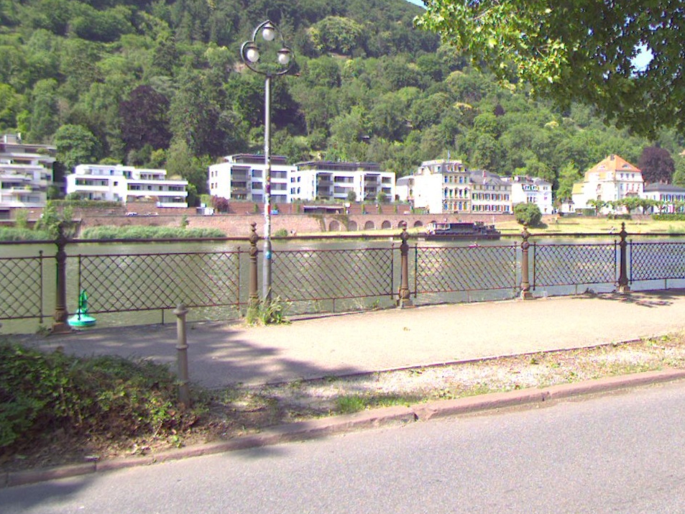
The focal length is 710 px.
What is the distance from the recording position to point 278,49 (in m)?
9.53

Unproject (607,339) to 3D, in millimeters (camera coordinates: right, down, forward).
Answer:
(3282, 983, 8678)

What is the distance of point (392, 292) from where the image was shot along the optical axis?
11.2 meters

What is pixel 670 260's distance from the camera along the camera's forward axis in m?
14.1

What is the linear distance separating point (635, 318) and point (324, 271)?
4474 millimetres

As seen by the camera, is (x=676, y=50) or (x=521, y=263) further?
(x=521, y=263)

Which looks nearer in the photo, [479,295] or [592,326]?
[592,326]

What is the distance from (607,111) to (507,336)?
19.6ft

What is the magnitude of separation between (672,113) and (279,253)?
1388 centimetres

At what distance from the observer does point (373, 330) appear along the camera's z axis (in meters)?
8.91

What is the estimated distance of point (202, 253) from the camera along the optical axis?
9711 millimetres

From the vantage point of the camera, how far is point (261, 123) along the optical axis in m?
9.41

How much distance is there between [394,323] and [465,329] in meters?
0.92

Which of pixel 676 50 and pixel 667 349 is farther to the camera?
pixel 676 50

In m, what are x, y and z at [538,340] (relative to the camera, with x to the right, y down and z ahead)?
(2.34, 0.95, 8.39)

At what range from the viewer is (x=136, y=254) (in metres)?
9.29

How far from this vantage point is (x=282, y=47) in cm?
953

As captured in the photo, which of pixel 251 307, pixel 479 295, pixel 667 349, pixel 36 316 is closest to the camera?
pixel 667 349

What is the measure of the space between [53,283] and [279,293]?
2849 mm

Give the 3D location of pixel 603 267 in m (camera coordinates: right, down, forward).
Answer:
(4.97, 0.19, 13.30)

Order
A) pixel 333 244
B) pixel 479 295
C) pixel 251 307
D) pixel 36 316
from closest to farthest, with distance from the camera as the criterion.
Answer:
pixel 36 316
pixel 251 307
pixel 333 244
pixel 479 295

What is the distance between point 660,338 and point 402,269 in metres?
3.94

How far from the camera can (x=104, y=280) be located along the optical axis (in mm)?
9147
